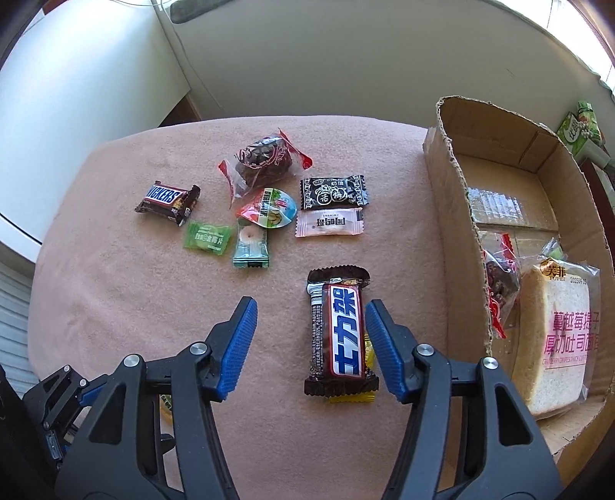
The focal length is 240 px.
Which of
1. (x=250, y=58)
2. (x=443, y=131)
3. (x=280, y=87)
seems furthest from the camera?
(x=280, y=87)

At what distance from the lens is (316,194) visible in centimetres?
17.8

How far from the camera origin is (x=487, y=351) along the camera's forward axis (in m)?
0.069

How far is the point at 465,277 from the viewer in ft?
0.339

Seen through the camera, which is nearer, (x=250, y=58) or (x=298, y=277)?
(x=298, y=277)

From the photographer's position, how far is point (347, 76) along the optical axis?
0.489 m

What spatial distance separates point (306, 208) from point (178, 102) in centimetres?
71.2

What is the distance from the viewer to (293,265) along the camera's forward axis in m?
0.166

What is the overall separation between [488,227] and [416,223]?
66 millimetres

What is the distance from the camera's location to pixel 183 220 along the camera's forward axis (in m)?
0.189

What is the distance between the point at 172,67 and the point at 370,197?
735 millimetres

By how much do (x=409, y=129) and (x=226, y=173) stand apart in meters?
0.185

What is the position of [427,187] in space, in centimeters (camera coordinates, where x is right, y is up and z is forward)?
(9.9, 4.7, 17.7)

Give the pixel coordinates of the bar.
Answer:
[340, 331]

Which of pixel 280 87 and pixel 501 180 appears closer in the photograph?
pixel 501 180

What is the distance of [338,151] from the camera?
0.202 metres

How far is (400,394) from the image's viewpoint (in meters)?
0.062

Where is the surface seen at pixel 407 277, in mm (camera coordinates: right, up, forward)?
(67, -24, 151)
